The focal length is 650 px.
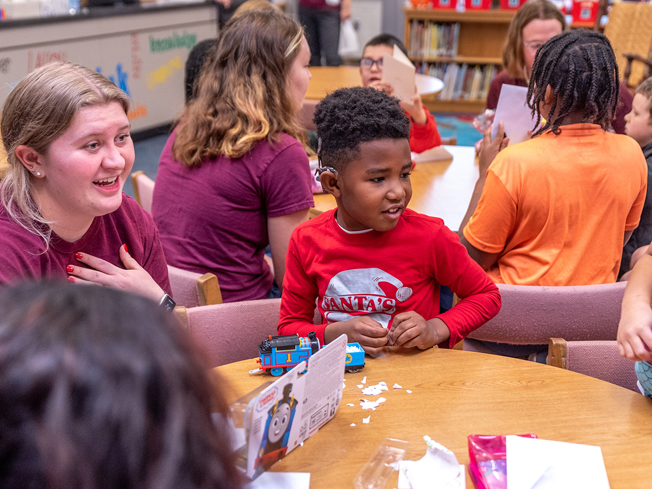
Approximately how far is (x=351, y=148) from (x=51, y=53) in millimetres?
4275

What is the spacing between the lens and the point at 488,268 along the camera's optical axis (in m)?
1.89

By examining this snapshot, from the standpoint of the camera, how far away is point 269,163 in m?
1.93

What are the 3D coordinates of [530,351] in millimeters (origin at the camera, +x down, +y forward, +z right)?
(295, 1772, 562)

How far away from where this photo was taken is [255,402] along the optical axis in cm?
87

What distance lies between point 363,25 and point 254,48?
19.6 feet

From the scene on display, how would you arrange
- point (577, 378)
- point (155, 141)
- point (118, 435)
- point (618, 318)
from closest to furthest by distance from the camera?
point (118, 435)
point (577, 378)
point (618, 318)
point (155, 141)

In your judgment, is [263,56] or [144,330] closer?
[144,330]

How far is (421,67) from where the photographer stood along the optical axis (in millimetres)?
7099

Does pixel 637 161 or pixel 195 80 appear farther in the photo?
pixel 195 80

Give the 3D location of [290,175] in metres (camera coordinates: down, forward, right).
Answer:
(-0.21, 1.94, -0.11)

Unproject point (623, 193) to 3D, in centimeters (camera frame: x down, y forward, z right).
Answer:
(-14, 172, 79)

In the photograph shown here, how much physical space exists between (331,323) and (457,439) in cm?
46

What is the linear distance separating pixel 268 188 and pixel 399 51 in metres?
1.38

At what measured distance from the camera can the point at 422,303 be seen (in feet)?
4.82

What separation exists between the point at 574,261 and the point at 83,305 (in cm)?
153

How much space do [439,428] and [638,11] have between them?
529 cm

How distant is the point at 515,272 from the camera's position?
1.83 metres

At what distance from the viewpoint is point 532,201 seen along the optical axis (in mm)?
1718

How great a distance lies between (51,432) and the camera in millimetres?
445

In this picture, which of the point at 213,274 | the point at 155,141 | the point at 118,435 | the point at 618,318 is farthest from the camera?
the point at 155,141

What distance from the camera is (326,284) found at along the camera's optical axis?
1.46m

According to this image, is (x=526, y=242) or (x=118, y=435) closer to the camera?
(x=118, y=435)
